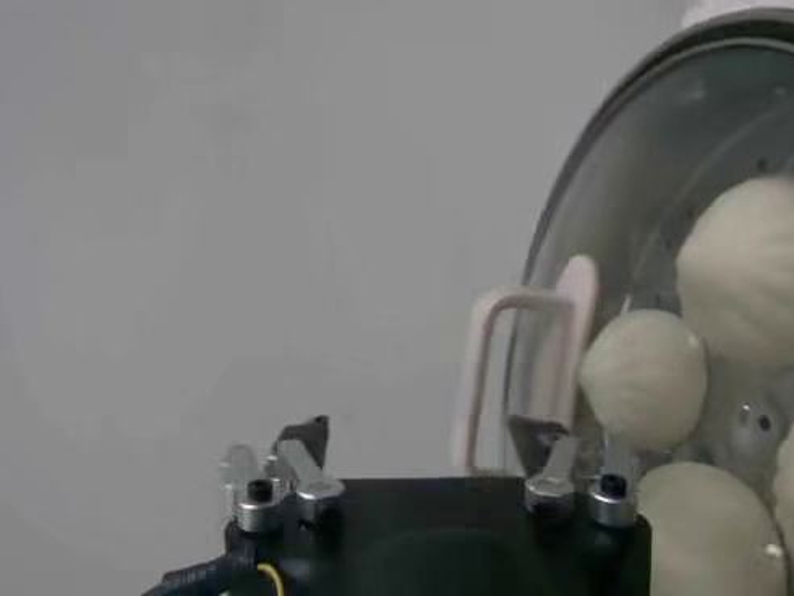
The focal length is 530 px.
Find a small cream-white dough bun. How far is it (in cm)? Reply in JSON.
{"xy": [770, 306], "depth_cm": 19.4}
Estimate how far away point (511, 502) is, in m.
0.158
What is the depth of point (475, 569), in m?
0.129
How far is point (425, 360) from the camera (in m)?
0.518
